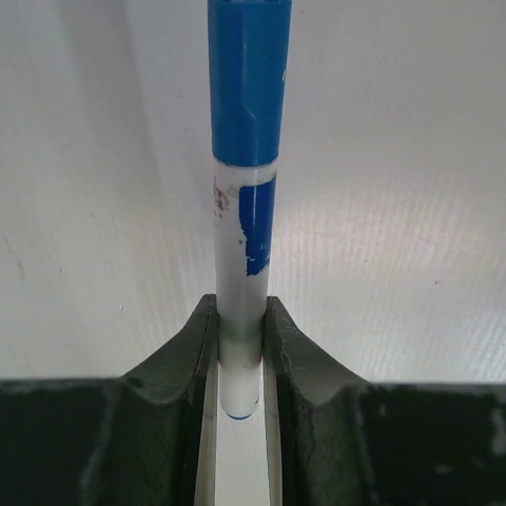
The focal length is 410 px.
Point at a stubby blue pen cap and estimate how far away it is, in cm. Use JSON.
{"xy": [248, 31], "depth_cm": 6.9}
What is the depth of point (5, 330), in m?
0.203
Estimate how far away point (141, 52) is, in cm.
12.9
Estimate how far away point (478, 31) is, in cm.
12.2
